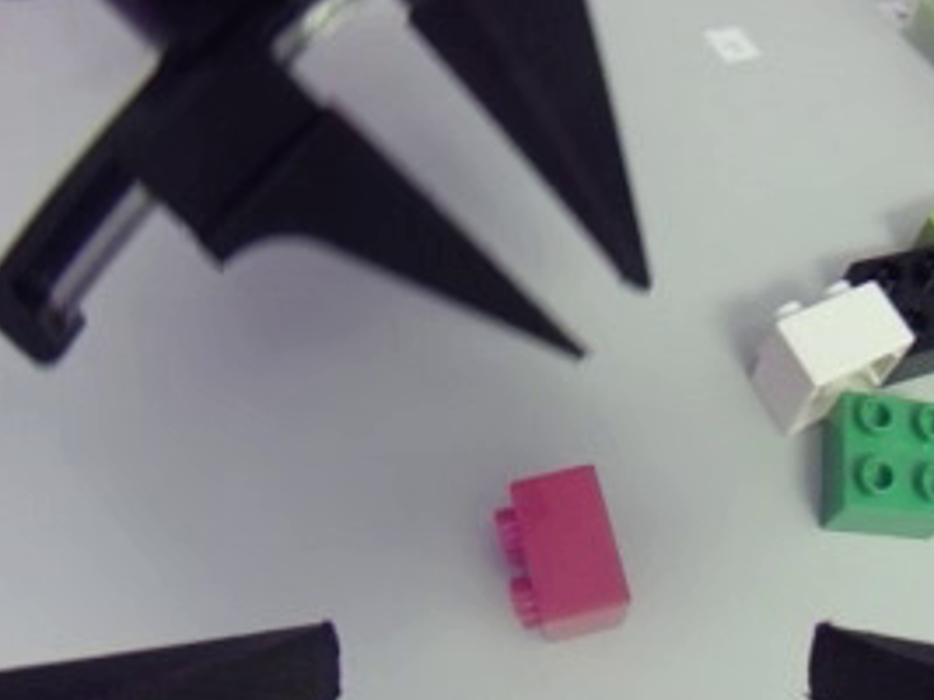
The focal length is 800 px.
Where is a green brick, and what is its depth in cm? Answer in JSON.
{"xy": [904, 453], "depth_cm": 18.7}
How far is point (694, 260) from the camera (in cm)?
23.0
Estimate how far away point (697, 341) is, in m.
0.220
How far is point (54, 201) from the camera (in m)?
0.111
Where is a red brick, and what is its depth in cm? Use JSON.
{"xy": [561, 551], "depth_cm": 16.5}
